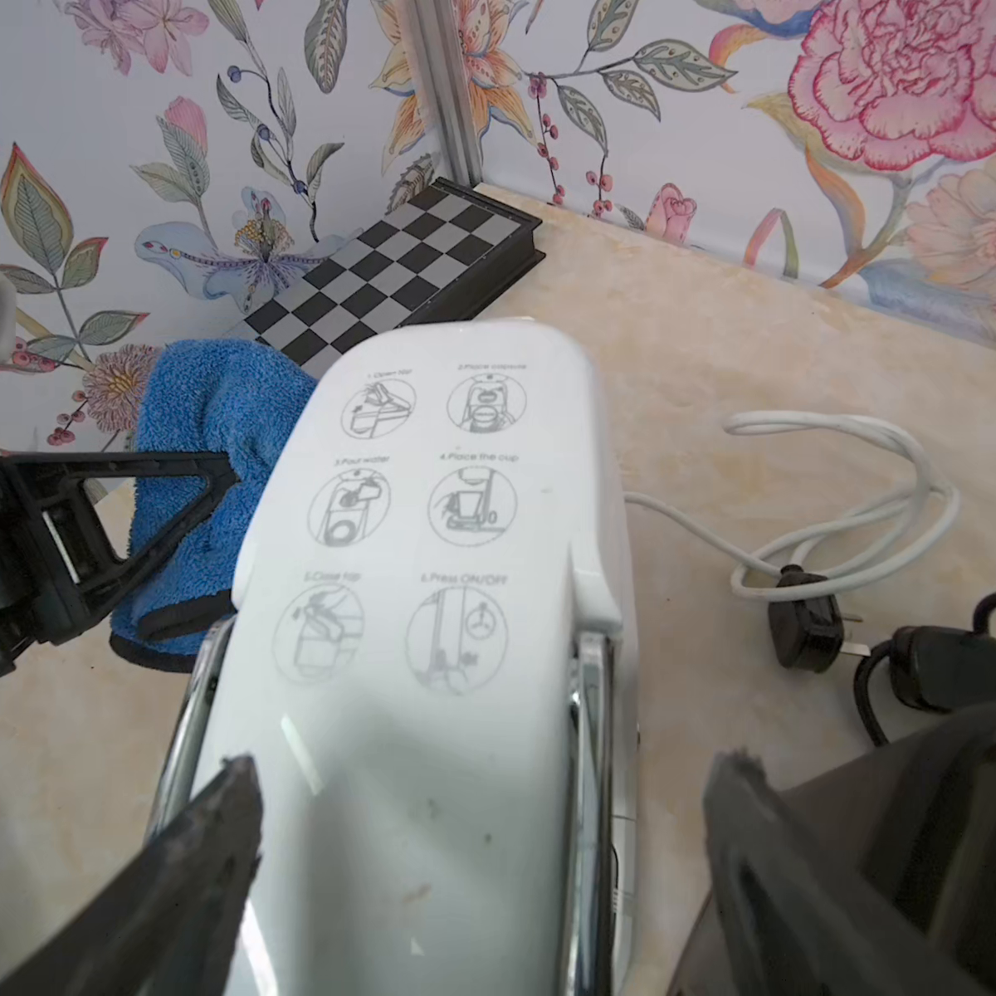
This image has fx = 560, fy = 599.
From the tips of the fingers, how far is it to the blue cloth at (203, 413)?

19.6 cm

